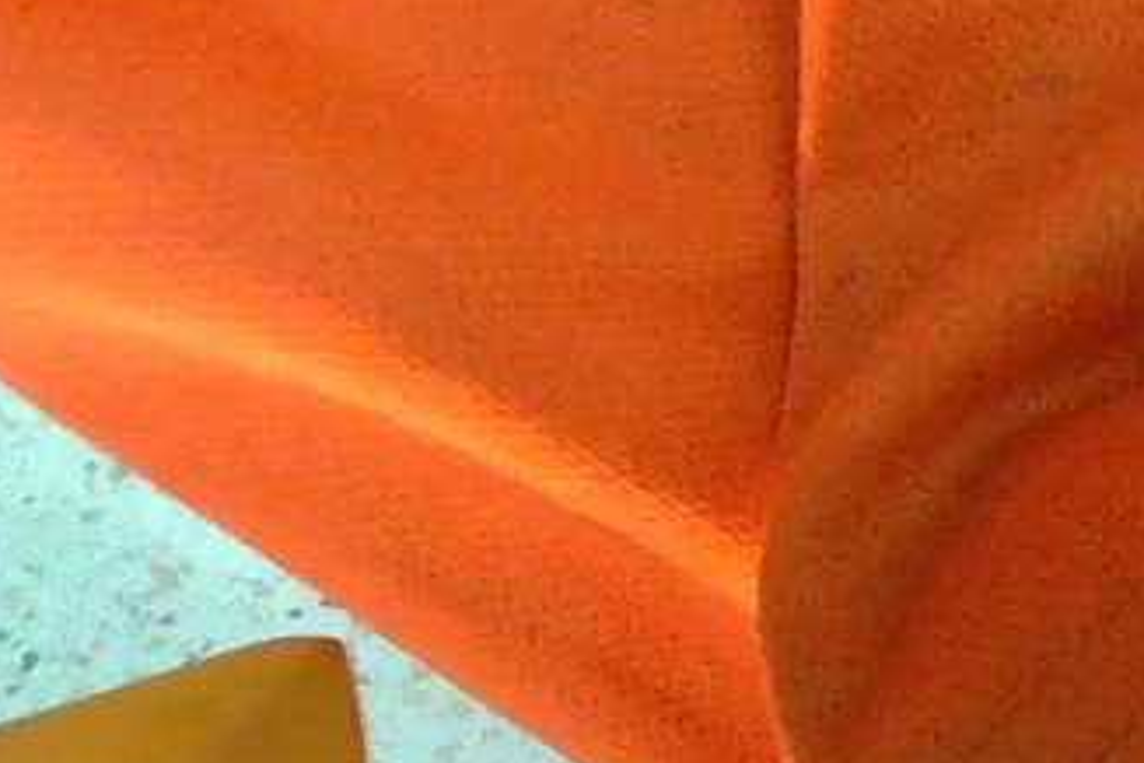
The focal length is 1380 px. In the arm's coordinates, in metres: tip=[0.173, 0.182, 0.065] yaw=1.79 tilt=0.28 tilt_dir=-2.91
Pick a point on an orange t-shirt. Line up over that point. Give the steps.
Orange t-shirt: pixel (785, 12)
Spot straight below the gripper: (791, 523)
Offset right in the picture ~ 0.000 m
Offset up in the picture ~ 0.045 m
Picture right, in the arm's axes = (cos(yaw), sin(yaw)) = (cos(1.79), sin(1.79)) = (-0.217, 0.976)
Picture up, in the arm's axes = (-sin(yaw), cos(yaw)) = (-0.976, -0.217)
Move = offset right * picture right + offset up * picture up = 0.000 * (-0.217, 0.976) + 0.045 * (-0.976, -0.217) = (-0.044, -0.010) m
Goal = tip + move = (0.173, 0.182) + (-0.044, -0.010) = (0.129, 0.172) m
Distance to move = sqrt((-0.044)**2 + (-0.010)**2) = 0.045 m
Already lined up (within 0.02 m)? 0.045 >= 0.02, so no
